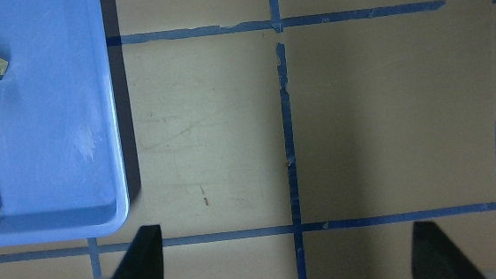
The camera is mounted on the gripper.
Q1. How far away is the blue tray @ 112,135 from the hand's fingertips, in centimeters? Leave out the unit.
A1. 31.2

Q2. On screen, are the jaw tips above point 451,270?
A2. yes

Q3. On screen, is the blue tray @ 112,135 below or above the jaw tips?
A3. above

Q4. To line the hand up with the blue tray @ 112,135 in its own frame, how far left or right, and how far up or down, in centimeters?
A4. 16.1 left / 2.6 down

